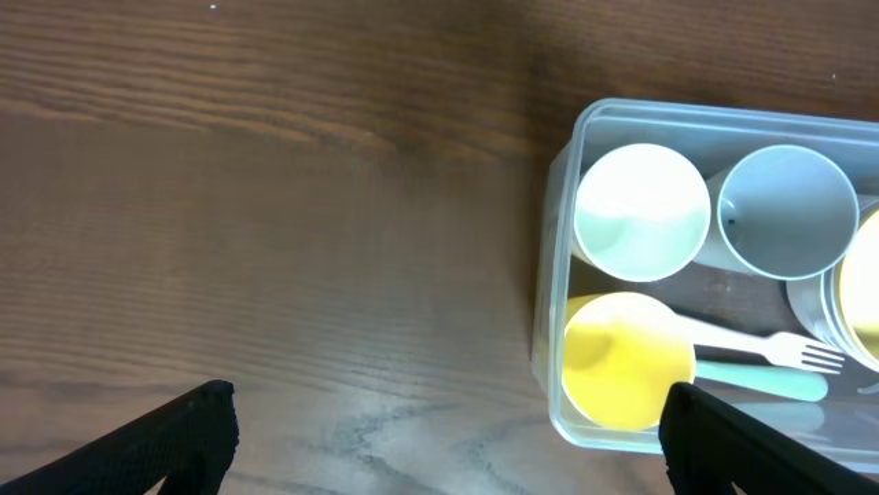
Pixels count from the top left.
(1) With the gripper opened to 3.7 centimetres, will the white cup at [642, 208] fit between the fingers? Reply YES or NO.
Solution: NO.
